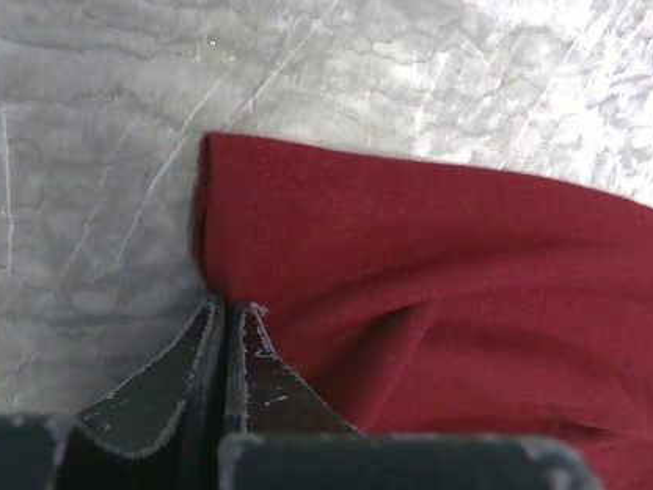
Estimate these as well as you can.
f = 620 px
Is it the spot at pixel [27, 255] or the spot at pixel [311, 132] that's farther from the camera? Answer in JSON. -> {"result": "spot at pixel [311, 132]"}
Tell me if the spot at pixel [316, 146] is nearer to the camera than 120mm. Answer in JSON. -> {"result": false}
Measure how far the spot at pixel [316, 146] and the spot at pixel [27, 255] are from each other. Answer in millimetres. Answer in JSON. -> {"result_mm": 73}
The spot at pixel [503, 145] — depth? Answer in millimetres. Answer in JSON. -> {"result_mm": 186}
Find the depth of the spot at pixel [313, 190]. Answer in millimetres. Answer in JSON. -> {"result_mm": 155}
